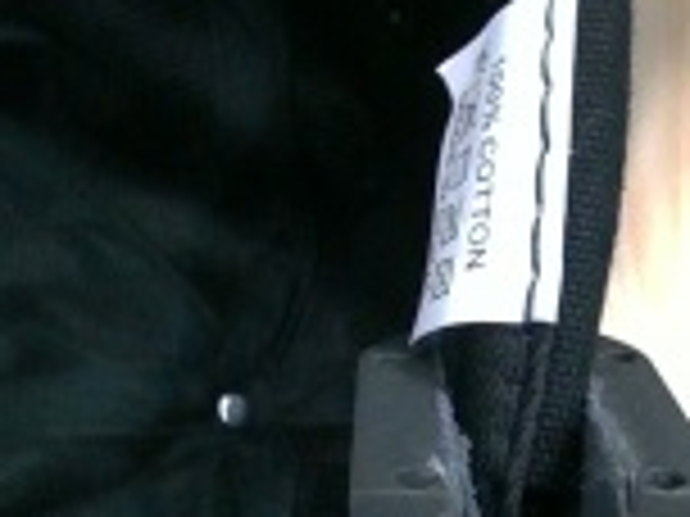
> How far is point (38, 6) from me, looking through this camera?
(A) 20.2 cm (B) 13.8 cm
A
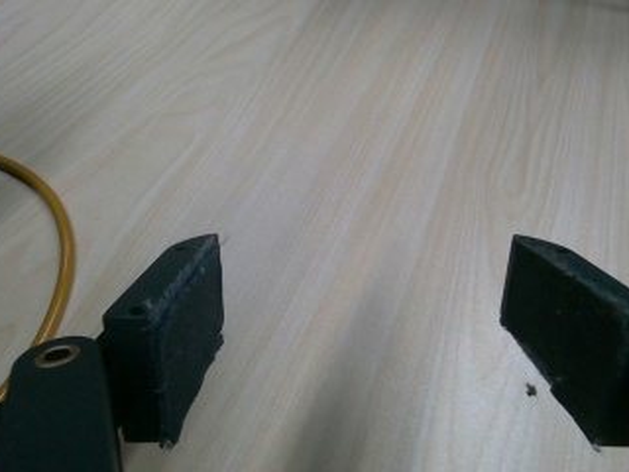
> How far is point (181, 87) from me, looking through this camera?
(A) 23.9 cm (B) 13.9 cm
A
